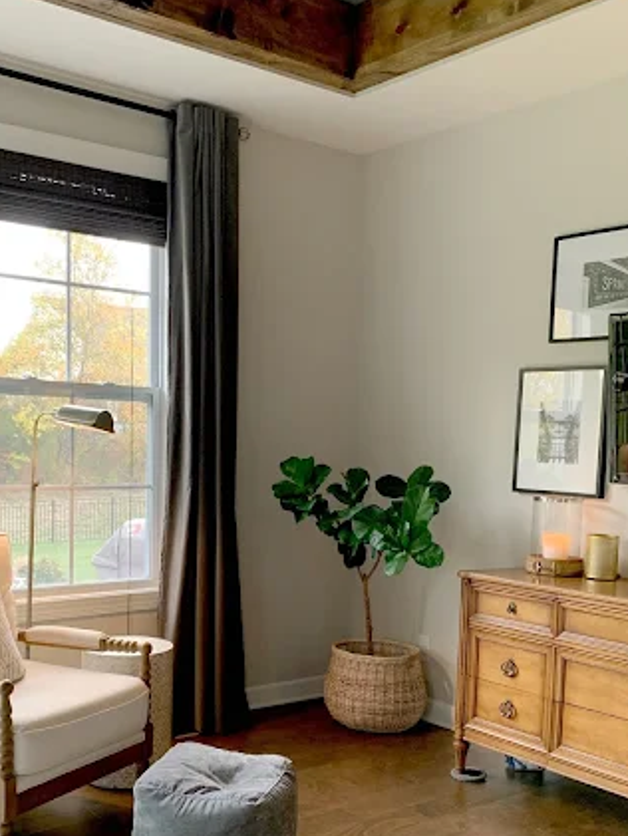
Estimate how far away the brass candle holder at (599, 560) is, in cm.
354.7
